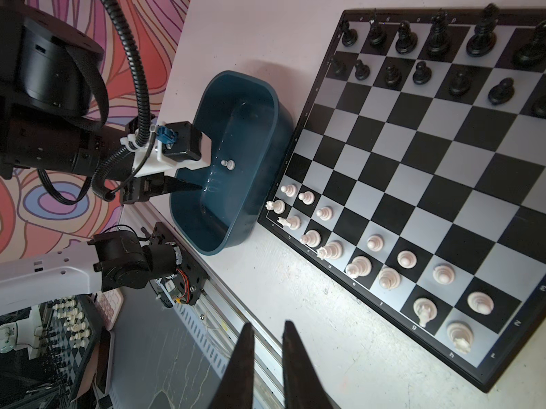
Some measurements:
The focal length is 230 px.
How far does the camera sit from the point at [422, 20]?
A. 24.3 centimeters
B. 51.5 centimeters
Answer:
A
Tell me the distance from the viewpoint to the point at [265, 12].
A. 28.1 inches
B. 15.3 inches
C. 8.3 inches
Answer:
B
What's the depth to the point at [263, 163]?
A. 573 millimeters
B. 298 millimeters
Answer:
B
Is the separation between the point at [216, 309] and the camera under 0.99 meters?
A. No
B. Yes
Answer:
B
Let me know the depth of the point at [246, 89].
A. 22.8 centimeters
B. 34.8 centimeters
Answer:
B
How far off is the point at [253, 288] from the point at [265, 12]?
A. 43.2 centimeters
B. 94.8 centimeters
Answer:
A
